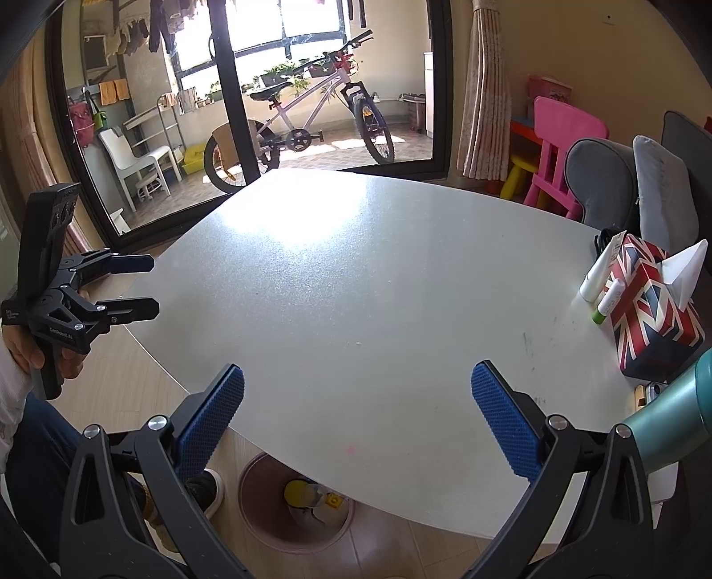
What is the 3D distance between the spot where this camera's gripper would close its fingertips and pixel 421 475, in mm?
137

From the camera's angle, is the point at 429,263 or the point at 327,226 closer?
the point at 429,263

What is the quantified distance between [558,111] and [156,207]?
274.2cm

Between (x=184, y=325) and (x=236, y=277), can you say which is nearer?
(x=184, y=325)

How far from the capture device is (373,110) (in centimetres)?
144.1

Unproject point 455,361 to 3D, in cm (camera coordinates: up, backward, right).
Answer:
(-7.2, -25.3, 9.9)

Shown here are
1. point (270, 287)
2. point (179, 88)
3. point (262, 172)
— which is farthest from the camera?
point (179, 88)

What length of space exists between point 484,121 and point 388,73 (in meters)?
1.68

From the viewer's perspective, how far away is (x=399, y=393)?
237 millimetres

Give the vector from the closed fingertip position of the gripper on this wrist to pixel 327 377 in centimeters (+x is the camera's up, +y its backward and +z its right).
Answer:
(-5.0, -12.7, -2.9)

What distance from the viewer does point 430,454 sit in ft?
0.63

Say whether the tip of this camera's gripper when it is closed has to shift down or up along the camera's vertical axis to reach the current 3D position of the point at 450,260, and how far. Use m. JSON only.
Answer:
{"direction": "up", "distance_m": 0.076}

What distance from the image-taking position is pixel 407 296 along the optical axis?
31.9 cm

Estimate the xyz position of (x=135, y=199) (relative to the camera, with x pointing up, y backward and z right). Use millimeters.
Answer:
(880, -1939, -2181)

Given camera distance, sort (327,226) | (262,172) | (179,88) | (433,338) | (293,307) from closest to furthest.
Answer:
(433,338) < (293,307) < (327,226) < (262,172) < (179,88)

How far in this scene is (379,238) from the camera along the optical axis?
40.6 centimetres

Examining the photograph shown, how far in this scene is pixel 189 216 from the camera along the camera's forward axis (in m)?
1.33

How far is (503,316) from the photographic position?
284 millimetres

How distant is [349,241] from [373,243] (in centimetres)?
3.7

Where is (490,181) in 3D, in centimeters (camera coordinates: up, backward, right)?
(59.2, -130.3, 74.4)

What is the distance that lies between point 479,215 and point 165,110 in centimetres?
304.6

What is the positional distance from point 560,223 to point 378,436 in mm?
489

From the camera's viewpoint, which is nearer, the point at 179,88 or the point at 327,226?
the point at 327,226

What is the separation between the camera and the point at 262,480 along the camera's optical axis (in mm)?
422

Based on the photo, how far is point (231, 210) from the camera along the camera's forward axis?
53.3 cm

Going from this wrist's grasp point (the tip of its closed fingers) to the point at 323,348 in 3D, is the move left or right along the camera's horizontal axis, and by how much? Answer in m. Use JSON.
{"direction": "left", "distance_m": 0.035}

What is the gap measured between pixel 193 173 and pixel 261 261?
8.927 feet
